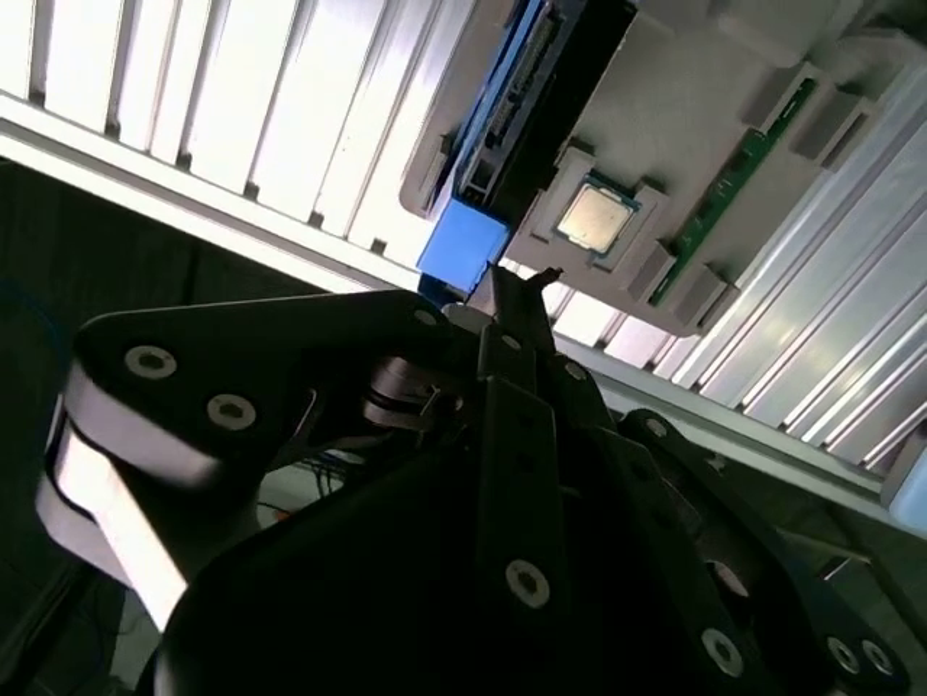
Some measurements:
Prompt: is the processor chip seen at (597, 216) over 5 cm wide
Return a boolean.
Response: False

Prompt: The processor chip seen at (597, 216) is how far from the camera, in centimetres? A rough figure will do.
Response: Around 32 cm.

